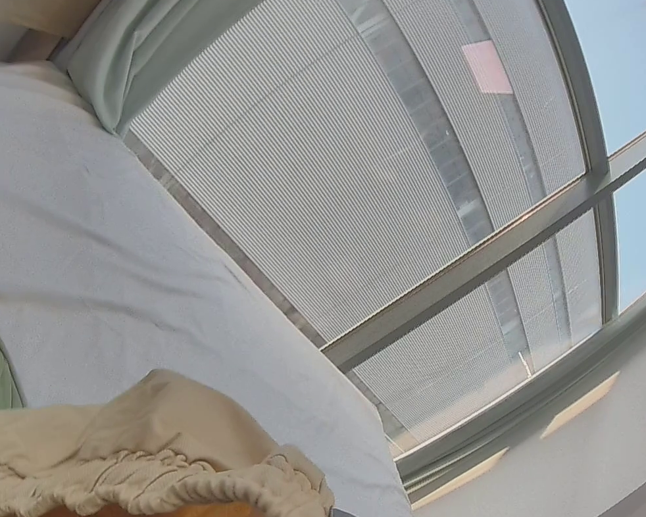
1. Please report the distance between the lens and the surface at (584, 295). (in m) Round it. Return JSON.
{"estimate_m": 1.8}
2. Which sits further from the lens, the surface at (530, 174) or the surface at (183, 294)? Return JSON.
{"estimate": "surface at (530, 174)"}
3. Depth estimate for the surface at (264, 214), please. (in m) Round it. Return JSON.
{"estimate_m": 1.3}
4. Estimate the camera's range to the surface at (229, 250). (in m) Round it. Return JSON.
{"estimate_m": 1.3}
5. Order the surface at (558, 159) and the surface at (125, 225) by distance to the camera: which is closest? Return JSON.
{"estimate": "surface at (125, 225)"}
